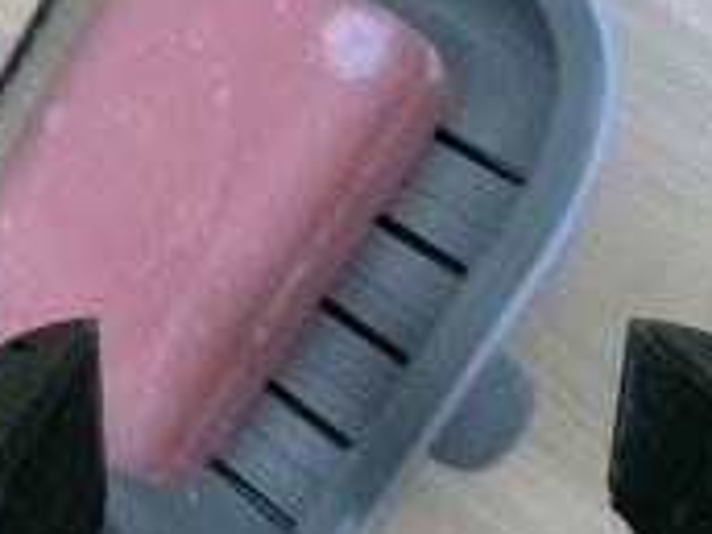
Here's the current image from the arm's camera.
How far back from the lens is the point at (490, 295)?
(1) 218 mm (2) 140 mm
2
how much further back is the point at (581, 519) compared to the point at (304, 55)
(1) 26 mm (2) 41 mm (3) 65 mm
3
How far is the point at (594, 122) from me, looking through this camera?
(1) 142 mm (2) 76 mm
1
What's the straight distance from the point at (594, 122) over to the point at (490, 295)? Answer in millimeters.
31 mm
